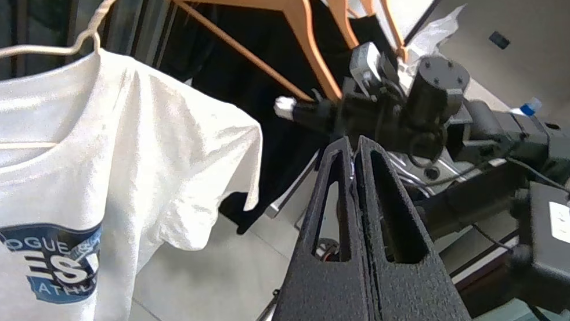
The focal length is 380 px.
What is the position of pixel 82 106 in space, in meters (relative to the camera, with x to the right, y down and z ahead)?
(-0.201, -0.054, 0.393)

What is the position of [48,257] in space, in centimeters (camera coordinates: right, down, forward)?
(-28.9, 11.9, 48.4)

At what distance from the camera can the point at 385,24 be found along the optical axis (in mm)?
957

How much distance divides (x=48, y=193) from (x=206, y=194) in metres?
0.182

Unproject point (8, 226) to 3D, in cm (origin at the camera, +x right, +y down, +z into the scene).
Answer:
(-31.2, 7.5, 45.1)

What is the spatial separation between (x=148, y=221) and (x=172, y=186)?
6.4 cm

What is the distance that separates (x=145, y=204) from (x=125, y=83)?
0.560 feet

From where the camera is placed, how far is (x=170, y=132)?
45.6 cm

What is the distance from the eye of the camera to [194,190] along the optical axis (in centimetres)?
52.7

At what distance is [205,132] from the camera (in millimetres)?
465

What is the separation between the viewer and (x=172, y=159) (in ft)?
1.579

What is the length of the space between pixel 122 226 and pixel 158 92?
0.190 metres

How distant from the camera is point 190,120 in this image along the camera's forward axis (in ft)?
1.472

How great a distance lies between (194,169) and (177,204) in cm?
6.2

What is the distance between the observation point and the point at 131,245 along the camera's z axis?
521 mm

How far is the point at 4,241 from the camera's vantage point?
18.26 inches

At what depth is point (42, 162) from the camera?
40.6 centimetres
